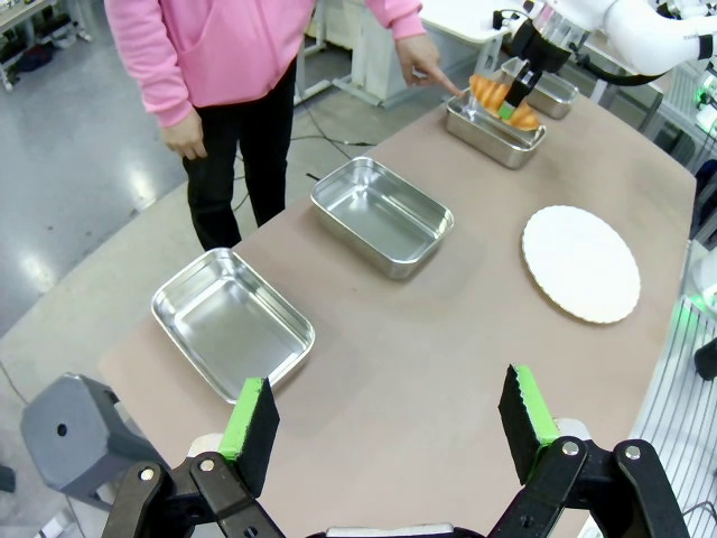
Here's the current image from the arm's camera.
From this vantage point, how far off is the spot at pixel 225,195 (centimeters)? 117.6
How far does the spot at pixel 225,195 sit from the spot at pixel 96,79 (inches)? 95.8
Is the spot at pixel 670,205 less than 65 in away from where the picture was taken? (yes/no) Yes
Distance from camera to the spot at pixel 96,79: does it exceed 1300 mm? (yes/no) Yes
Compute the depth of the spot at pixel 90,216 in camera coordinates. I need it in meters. 1.708
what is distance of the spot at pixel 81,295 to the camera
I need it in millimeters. 1483
